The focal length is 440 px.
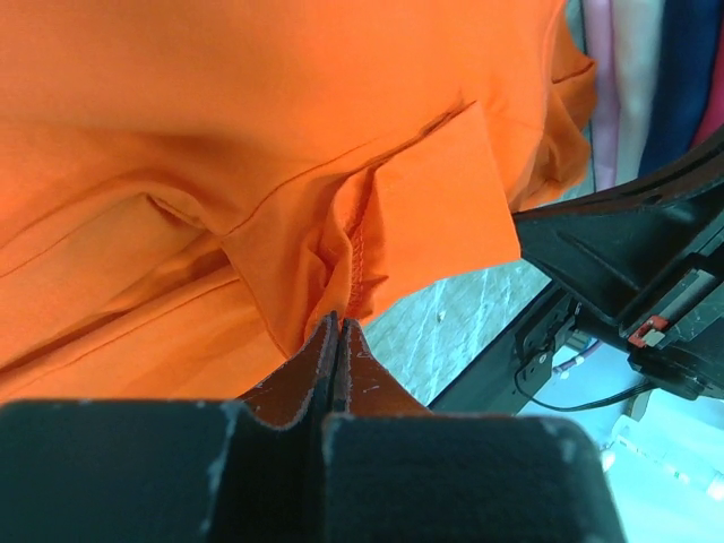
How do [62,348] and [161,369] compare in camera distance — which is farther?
[161,369]

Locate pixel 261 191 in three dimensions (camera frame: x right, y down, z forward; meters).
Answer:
(-0.038, -0.032, 0.171)

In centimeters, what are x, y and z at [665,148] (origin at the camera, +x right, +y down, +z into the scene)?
(20.9, -8.6, 29.9)

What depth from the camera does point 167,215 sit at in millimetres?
161

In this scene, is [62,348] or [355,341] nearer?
[355,341]

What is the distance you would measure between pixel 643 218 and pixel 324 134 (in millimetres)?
151

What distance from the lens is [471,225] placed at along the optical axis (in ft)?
0.720

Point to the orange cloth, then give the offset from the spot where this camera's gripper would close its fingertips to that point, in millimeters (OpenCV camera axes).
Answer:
[284,148], offset (-23, -65, 18)

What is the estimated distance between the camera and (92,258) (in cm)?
15.0

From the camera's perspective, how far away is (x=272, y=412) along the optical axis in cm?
7.2

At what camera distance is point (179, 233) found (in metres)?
0.166

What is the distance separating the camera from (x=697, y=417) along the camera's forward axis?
0.747 metres

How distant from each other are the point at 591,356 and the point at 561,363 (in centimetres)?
9.1

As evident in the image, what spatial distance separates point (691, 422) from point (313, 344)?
886 millimetres

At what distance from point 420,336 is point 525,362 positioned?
16.3 cm

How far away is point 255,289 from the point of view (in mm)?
179

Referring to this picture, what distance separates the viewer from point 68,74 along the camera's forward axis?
0.121m
